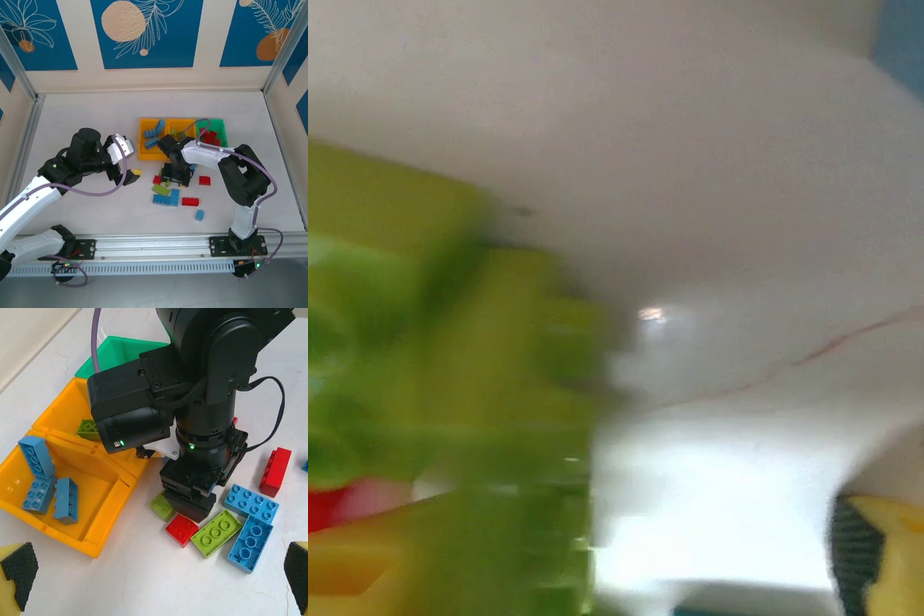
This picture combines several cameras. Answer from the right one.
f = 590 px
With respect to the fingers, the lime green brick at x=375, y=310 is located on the left.
